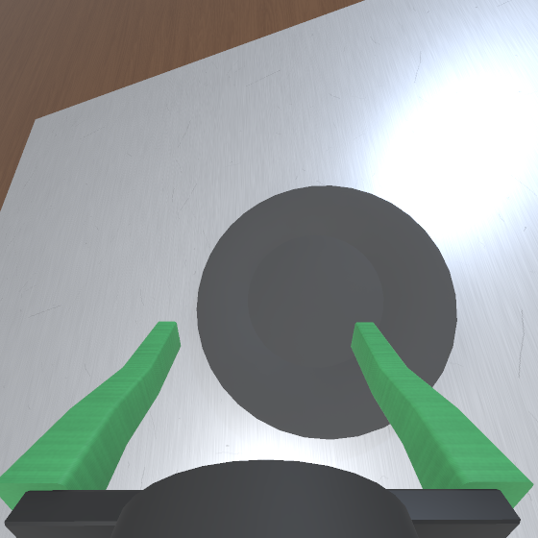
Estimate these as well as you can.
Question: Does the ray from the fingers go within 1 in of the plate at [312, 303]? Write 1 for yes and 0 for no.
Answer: 0

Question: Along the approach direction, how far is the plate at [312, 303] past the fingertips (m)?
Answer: 0.078 m

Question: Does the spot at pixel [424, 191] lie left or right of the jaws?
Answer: right

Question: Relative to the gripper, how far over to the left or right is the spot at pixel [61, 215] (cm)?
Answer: left 28.5 cm

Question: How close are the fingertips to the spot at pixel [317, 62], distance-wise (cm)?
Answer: 34.2 cm

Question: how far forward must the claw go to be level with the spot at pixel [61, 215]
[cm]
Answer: 24.2 cm

